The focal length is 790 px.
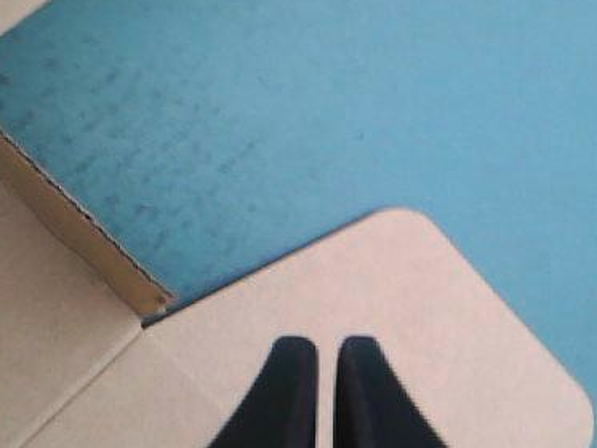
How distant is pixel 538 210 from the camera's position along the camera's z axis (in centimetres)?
29.7

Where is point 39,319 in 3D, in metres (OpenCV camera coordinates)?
(-0.080, 0.029, 0.251)

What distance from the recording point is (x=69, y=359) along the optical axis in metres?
0.253

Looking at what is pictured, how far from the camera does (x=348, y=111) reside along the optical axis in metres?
0.276

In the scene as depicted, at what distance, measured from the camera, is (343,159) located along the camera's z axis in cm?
27.6

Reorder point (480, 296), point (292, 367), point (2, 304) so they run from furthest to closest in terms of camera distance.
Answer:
point (480, 296) → point (2, 304) → point (292, 367)

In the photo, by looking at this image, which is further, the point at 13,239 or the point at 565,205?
the point at 565,205

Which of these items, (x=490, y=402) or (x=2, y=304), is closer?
(x=2, y=304)

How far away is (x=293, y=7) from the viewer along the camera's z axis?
0.886 ft

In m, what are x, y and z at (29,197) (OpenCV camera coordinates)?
(-0.079, -0.008, 0.235)

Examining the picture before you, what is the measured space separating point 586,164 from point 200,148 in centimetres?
14.9

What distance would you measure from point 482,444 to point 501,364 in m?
0.030

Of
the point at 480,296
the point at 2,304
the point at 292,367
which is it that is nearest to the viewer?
the point at 292,367

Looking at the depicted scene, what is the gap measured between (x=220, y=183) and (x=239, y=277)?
0.032m

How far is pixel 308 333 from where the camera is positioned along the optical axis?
0.273 meters

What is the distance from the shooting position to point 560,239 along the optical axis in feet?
0.982

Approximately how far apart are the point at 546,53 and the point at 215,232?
144 mm

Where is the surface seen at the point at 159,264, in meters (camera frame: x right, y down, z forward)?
(-0.045, 0.013, 0.260)

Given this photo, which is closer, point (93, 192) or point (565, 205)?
point (93, 192)

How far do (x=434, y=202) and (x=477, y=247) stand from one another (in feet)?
0.078

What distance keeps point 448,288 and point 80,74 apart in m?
0.147

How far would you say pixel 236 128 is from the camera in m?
0.265

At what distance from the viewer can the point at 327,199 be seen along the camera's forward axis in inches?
10.81
